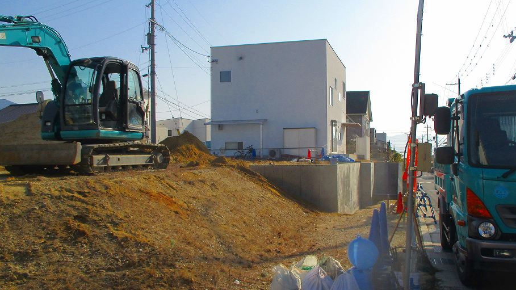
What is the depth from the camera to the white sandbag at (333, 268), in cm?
573.8
